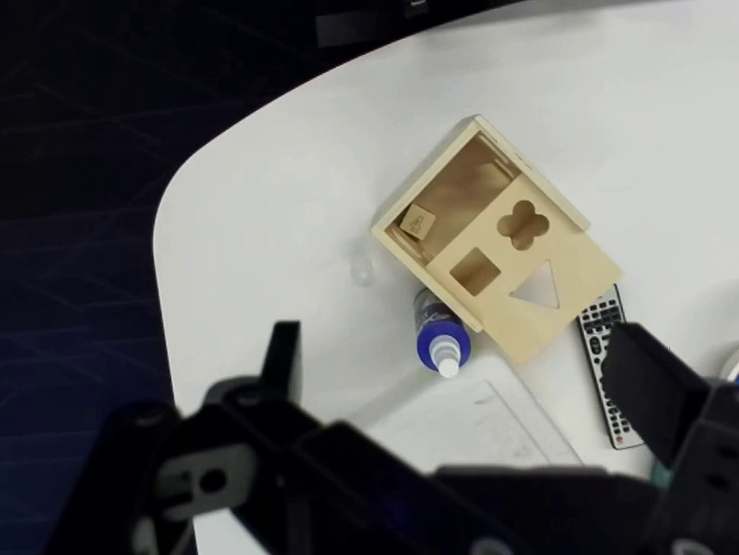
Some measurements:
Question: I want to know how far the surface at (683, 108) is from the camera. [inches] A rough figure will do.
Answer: 24 inches

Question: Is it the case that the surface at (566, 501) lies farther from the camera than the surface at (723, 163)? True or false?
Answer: false

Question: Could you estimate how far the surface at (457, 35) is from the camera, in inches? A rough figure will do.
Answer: 24 inches

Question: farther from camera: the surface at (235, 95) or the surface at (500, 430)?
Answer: the surface at (235, 95)

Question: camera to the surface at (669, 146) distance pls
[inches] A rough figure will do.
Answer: 25 inches

